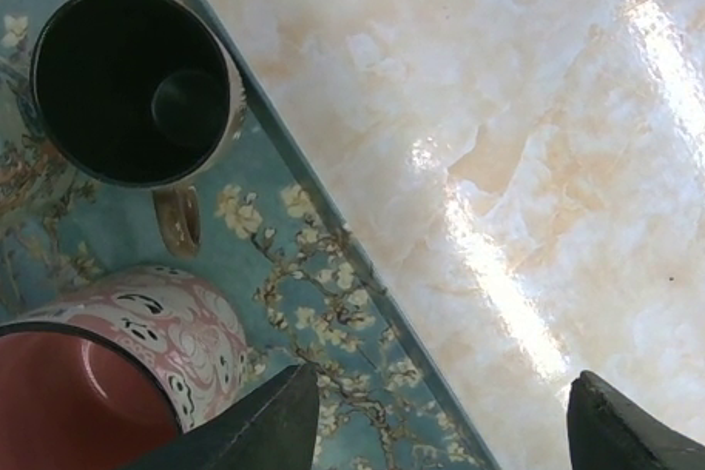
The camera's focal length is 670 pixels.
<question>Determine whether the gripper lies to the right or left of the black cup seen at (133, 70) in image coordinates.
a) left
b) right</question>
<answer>b) right</answer>
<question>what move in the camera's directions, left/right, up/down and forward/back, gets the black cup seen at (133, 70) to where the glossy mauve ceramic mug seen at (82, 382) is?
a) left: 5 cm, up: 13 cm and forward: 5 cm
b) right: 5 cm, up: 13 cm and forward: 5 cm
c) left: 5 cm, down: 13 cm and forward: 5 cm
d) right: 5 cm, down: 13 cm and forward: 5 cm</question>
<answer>c) left: 5 cm, down: 13 cm and forward: 5 cm</answer>
